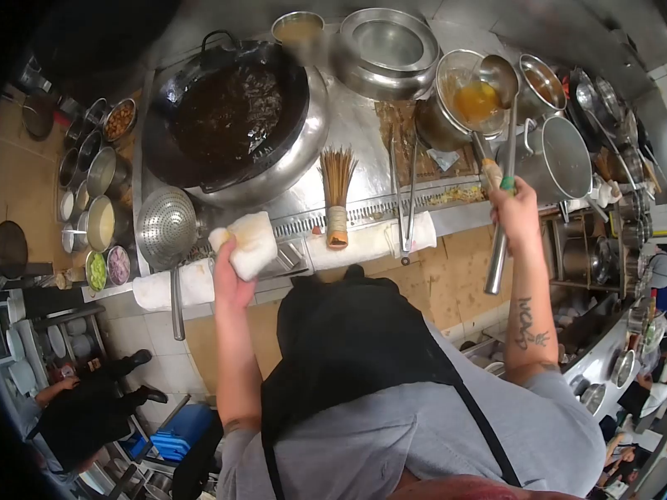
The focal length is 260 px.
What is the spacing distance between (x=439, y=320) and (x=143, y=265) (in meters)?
1.50

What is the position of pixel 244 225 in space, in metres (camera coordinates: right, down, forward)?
(-0.175, -0.046, 0.479)

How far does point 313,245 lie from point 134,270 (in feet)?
1.87

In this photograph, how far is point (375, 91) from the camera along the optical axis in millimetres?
694

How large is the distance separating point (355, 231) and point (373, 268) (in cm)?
75.6

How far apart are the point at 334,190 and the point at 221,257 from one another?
0.34 metres

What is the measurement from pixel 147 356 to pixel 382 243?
1.61 m

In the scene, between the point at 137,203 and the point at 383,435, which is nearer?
the point at 383,435

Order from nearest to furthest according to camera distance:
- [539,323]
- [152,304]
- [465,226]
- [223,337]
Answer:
[539,323] → [223,337] → [152,304] → [465,226]

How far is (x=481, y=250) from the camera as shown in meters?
1.47

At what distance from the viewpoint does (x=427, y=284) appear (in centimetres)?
139.6

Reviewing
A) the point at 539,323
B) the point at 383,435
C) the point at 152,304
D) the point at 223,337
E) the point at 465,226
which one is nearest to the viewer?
the point at 383,435

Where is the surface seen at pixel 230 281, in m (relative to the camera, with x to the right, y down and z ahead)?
(-0.179, 0.055, 0.414)

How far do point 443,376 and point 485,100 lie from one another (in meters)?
0.67

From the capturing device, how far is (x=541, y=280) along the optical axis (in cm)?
28.2

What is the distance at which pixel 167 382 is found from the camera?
124.0 cm

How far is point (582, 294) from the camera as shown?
1.24m

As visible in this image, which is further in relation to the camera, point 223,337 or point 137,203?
point 137,203

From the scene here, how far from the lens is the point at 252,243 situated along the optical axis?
1.423 ft

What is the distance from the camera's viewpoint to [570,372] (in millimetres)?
600

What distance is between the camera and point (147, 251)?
2.041 ft

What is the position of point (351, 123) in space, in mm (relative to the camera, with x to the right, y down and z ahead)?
(46, -386, 716)

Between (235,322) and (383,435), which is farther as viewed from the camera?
(235,322)
